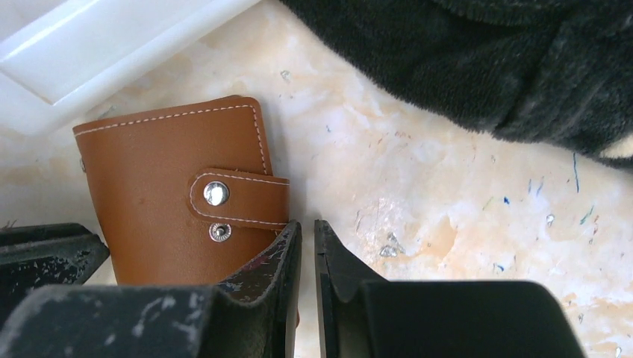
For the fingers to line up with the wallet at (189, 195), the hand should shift 4.7 cm to the left.
